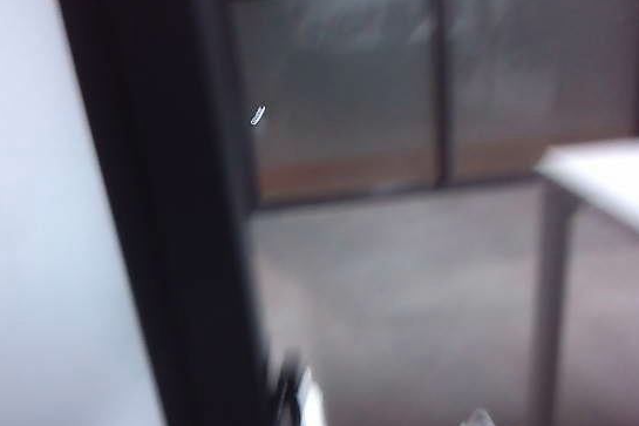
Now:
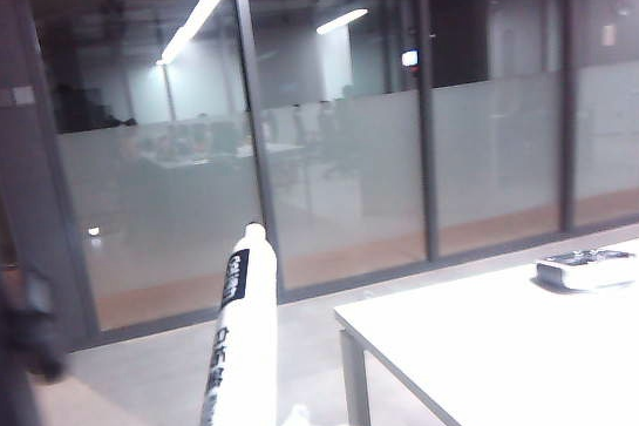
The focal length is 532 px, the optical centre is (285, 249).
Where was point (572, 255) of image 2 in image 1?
out of view
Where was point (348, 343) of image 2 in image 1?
[551, 200]
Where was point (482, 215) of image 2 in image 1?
out of view
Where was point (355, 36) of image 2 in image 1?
out of view
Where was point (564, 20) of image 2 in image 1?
out of view
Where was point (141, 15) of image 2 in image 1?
out of view
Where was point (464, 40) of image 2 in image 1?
out of view
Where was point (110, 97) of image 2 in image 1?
out of view
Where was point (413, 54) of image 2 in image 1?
out of view
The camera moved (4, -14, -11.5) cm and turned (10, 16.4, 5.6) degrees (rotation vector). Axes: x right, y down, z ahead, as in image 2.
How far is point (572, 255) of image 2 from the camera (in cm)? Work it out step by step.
Match in image 1: out of view, so can't triangulate
Depth ≈ 113.3 cm
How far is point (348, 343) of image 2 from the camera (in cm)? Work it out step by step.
Match in image 1: (551, 200)
Lens distortion: small
Corrected for the turn = (551, 200) rotated by (-10, -16.4, -5.6) degrees = (379, 277)
Shift in y = 277 − 343 = -66 px
Pixels from centre = 277 − 249 = 28 px
Depth = (focal length × move down − pixels from centre × move ahead) ÷ shift = (532 × (-14) − 28 × (-11.5)) ÷ (-66) = (-7448 − (-322)) ÷ (-66) = -7126 ÷ (-66) = 108.0 cm
